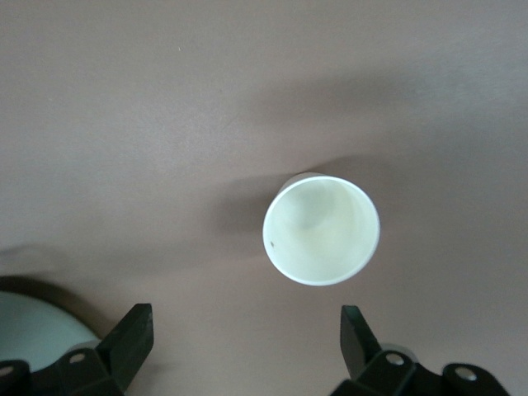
Figure out whether the cup at column 322, row 220 lies left or right of the hand. right
How far above or below the gripper's pointing line is the cup at column 322, row 220 in the wrist camera image? No need to be exact. 3 cm up
If the hand keeps moving straight where it points, how far until the fingertips are level with the cup at column 322, row 220? No need to be exact. about 14 cm
